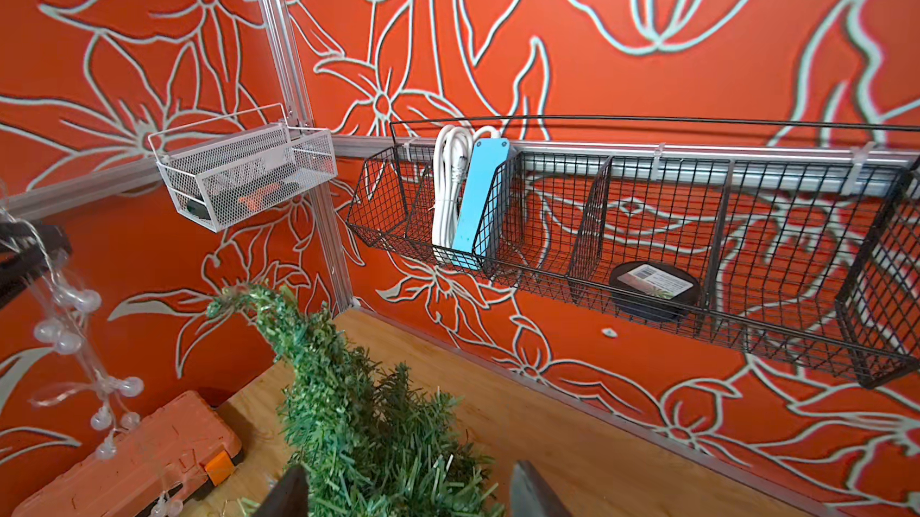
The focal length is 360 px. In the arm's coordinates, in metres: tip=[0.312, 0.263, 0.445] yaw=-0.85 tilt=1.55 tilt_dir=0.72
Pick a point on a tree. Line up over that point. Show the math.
Tree: pixel (369, 435)
Spot straight below the gripper: below the picture
Offset right in the picture ≈ -0.040 m
Offset up in the picture ≈ 0.096 m
Picture right, in the arm's axes = (cos(yaw), sin(yaw)) = (cos(-0.85), sin(-0.85)) = (0.660, -0.751)
Picture up, in the arm's axes = (-sin(yaw), cos(yaw)) = (0.751, 0.660)
Move = offset right × picture right + offset up × picture up = -0.040 × (0.660, -0.751) + 0.096 × (0.751, 0.660) = (0.046, 0.093) m
Target = tip + move = (0.312, 0.263) + (0.046, 0.093) = (0.358, 0.356) m
Distance to move = √(0.046² + 0.093²) = 0.104 m
Lined up already (within 0.02 m)? 0.104 ≥ 0.02, so no
